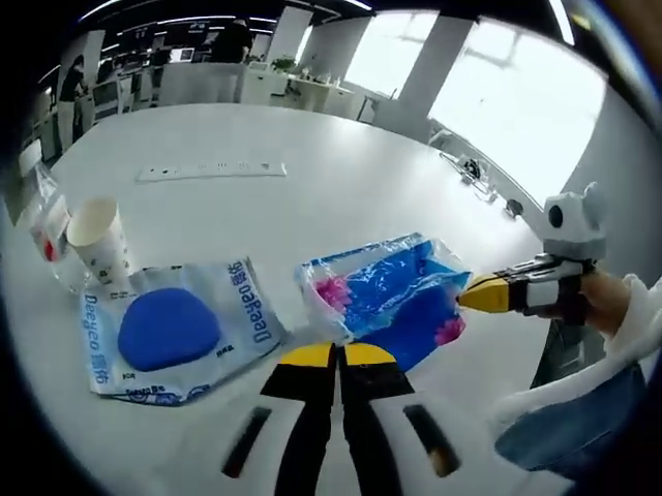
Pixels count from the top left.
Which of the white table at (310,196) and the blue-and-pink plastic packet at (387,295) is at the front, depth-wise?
the blue-and-pink plastic packet
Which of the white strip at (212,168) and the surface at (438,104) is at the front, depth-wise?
the white strip at (212,168)
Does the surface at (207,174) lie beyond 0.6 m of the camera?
no
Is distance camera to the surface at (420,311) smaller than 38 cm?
yes
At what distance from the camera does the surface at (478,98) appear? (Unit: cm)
159.0 cm
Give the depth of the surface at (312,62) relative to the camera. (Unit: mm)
3962 mm
